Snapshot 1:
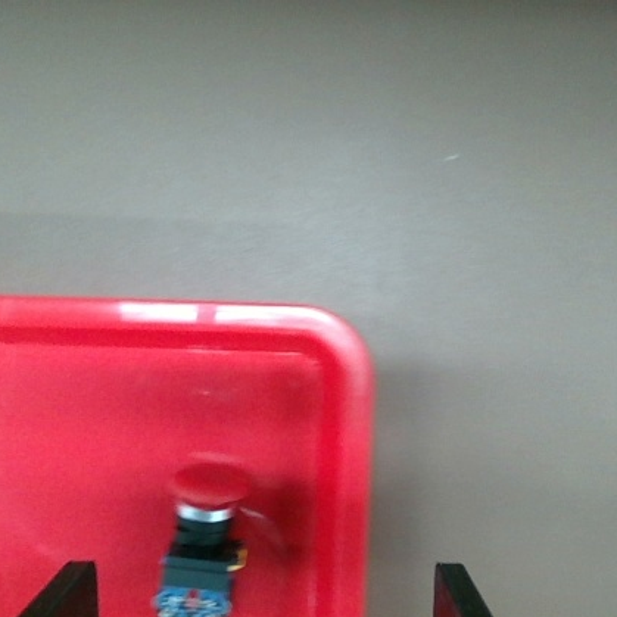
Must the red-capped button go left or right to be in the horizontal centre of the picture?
right
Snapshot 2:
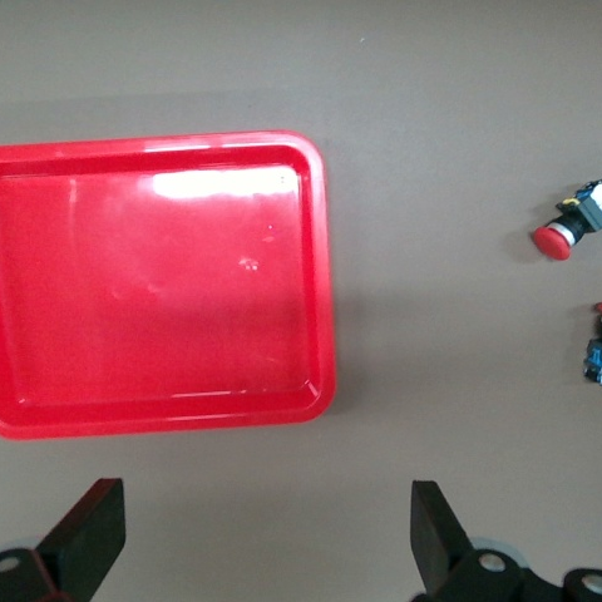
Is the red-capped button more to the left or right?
right
